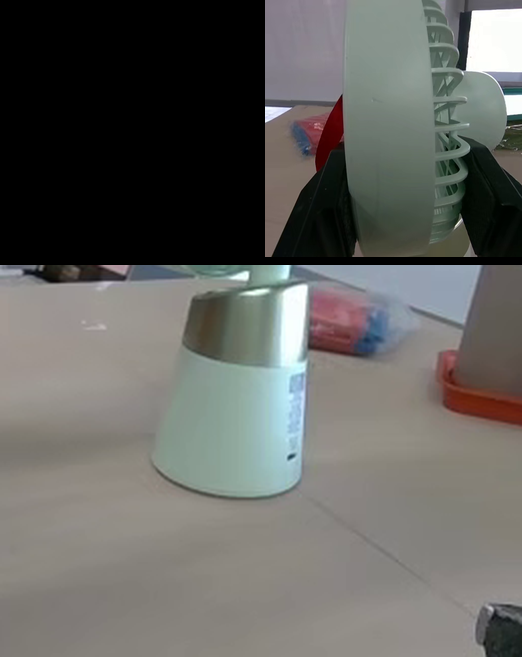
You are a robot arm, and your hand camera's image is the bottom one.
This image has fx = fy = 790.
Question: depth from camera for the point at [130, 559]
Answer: 34.1 cm

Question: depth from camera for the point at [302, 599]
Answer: 33.2 cm

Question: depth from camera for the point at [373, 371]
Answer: 66.3 cm

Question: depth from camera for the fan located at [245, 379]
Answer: 40.0 cm

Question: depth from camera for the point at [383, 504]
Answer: 43.2 cm

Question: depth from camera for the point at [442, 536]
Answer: 40.6 cm

